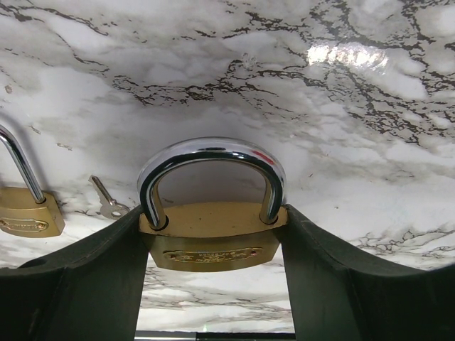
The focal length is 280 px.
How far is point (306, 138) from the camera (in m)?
0.117
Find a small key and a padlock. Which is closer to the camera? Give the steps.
Small key: at (111, 209), depth ≈ 15.0 cm
Padlock: at (206, 237), depth ≈ 12.0 cm
Depths: 12.0 < 15.0
Closer: padlock
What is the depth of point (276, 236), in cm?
13.0
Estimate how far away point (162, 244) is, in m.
0.126
